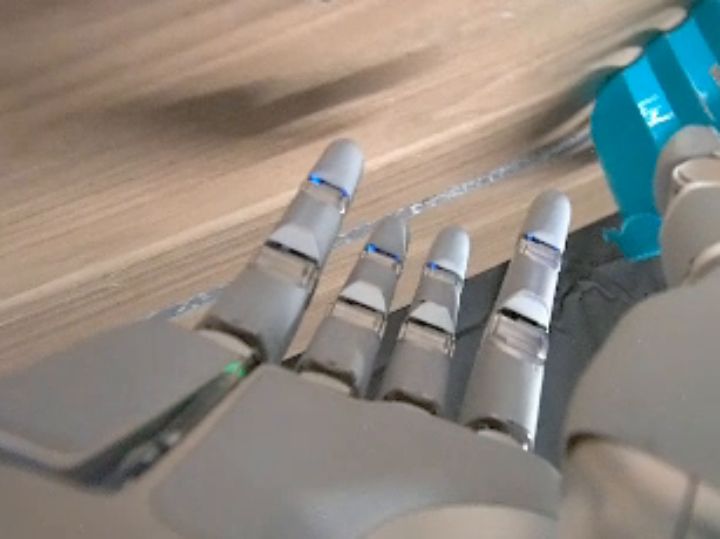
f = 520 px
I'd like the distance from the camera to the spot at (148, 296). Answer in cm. About 32.1 centimetres.
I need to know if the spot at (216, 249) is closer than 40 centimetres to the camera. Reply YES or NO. YES.
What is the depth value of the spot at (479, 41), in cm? About 21.5 centimetres.
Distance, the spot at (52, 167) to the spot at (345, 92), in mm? About 105 millimetres.
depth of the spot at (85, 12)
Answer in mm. About 152 millimetres.
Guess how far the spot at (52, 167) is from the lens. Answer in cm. About 19.9 centimetres.
